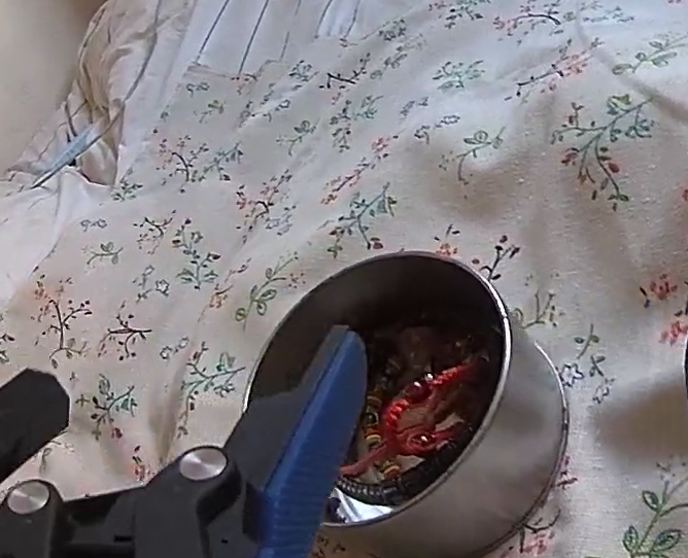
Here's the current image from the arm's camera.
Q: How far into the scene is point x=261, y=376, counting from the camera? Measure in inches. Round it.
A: The depth is 9 in.
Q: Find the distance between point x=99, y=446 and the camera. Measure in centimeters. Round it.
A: About 37 cm.
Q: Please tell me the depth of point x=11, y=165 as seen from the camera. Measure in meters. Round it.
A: Its depth is about 0.82 m.
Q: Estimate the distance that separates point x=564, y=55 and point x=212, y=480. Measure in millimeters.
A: My estimate is 275 mm.
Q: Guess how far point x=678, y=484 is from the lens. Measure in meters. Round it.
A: Depth: 0.15 m.
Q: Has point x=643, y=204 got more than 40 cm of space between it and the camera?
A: no
